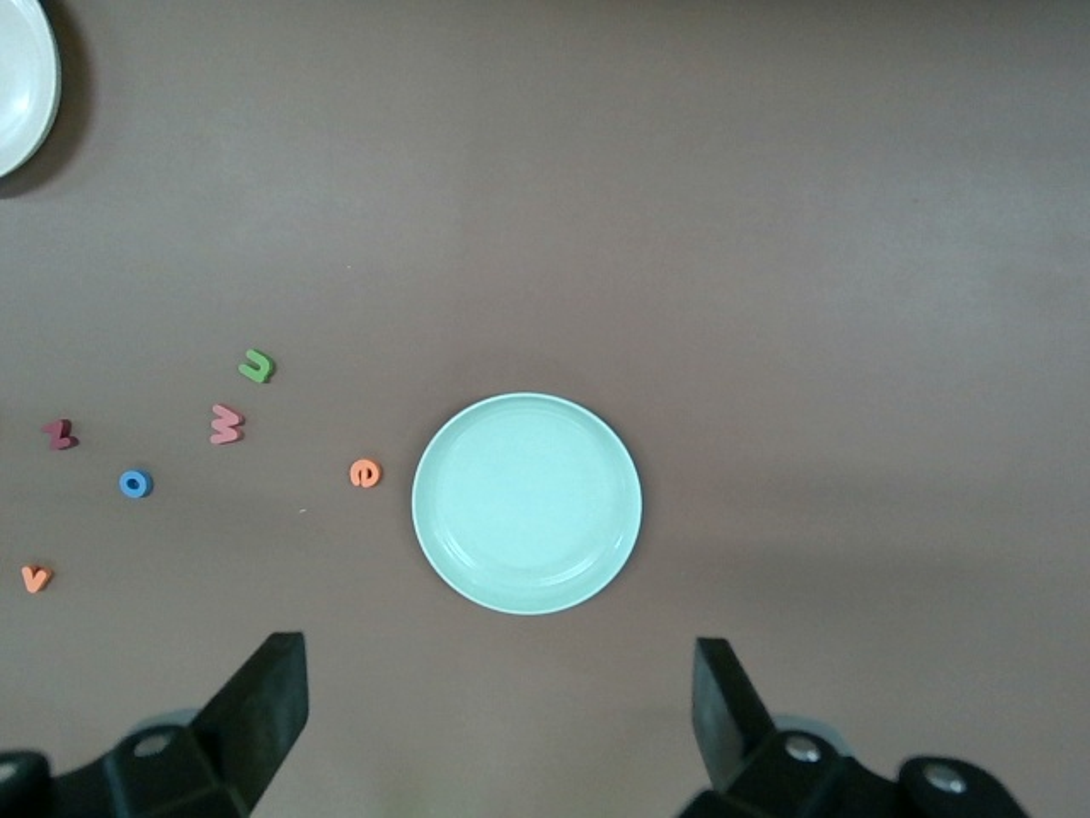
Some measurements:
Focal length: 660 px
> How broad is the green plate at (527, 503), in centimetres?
Roughly 20.1 cm.
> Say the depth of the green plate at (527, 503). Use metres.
That's 0.590 m.
